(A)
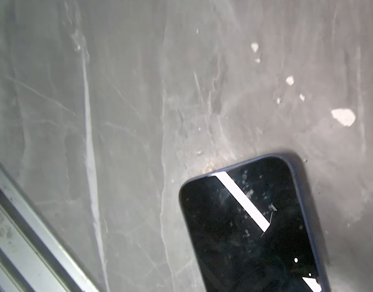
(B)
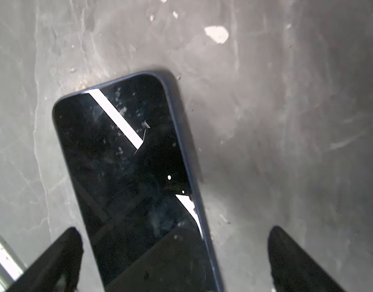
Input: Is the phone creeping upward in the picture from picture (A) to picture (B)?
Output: Yes.
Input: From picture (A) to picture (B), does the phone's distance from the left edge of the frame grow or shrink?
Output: Shrink.
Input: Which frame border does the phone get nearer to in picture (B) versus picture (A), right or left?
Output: Left.
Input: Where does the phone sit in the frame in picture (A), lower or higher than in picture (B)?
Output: Lower.
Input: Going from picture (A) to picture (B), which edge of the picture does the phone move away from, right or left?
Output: Right.
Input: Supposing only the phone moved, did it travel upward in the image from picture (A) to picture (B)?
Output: Yes.
